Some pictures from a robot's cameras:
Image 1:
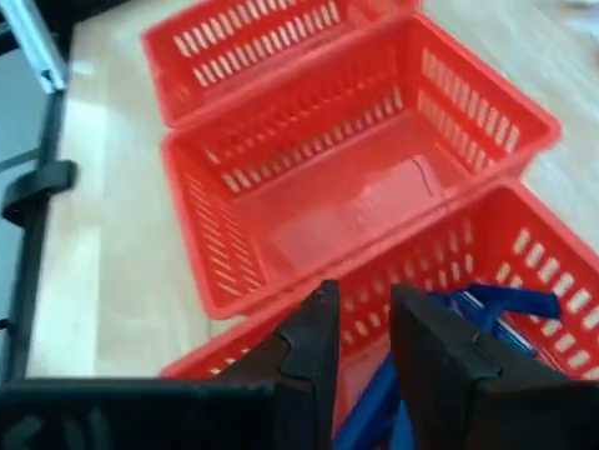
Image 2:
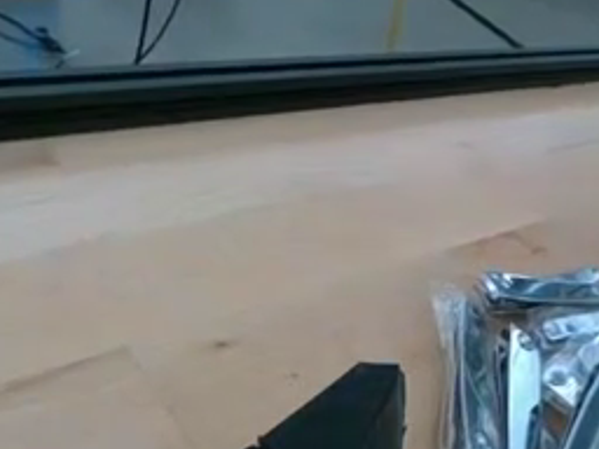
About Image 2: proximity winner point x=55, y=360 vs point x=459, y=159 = Point x=55, y=360
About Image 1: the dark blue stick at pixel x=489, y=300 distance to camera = 167 mm
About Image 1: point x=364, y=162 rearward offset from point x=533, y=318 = 81 mm
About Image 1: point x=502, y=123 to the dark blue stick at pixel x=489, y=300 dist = 77 mm
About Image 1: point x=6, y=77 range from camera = 425 mm
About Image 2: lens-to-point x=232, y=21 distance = 2342 mm
